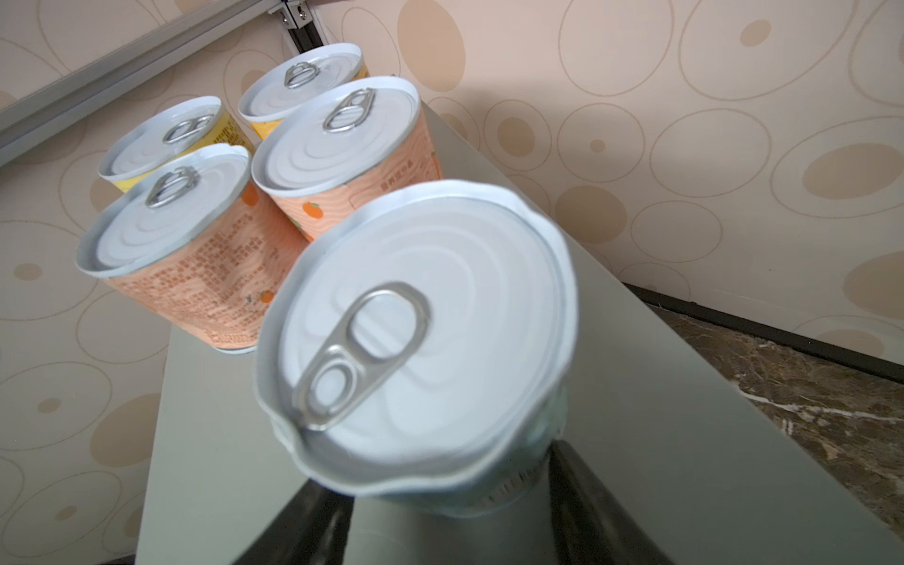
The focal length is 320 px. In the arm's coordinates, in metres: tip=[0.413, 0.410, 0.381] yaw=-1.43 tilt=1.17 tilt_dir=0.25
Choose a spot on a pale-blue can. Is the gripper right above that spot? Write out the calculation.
Pale-blue can: pixel (420, 332)
Where the gripper would land: (459, 469)
Gap right in the picture ≈ 0.006 m (measured in the arm's xy plane; from this camera angle, the point appears left of the landing spot)
Gap up in the picture ≈ 0.014 m
Picture right, in the arm's axes = (cos(yaw), sin(yaw)) = (cos(-1.43), sin(-1.43)) = (0.140, -0.990)
Picture up, in the arm's axes = (-sin(yaw), cos(yaw)) = (0.990, 0.140)
Move = gap right * picture right + gap up * picture up = 0.006 * (0.140, -0.990) + 0.014 * (0.990, 0.140) = (0.015, -0.004) m
Target = tip + move = (0.413, 0.410) + (0.015, -0.004) = (0.428, 0.406) m
Distance to move = sqrt(0.015^2 + (-0.004)^2) = 0.016 m
Lined up (within 0.02 m)? 0.016 < 0.02, so yes
